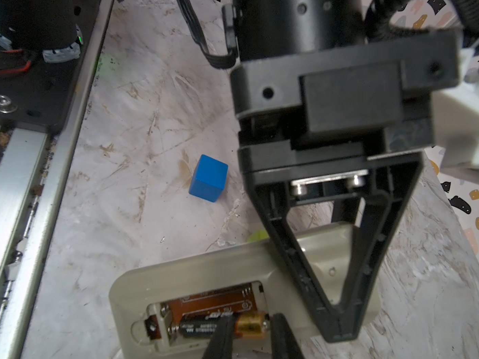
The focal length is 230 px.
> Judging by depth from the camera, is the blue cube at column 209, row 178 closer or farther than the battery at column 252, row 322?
farther
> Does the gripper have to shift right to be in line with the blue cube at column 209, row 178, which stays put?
nope
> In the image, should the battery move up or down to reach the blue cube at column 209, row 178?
up
